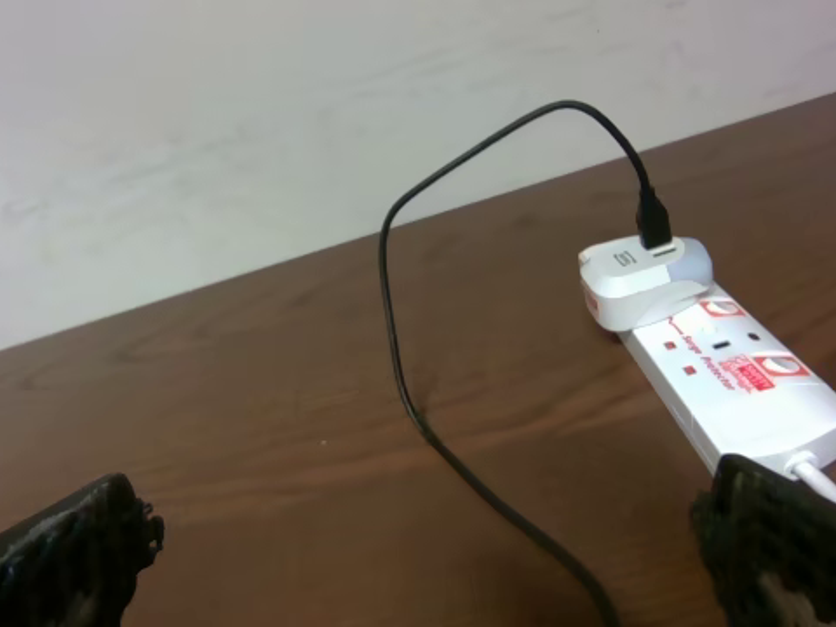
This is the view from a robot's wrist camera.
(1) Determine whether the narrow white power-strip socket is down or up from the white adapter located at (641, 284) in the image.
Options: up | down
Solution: down
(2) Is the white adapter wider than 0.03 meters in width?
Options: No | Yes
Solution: Yes
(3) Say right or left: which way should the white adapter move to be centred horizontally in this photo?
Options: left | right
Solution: left
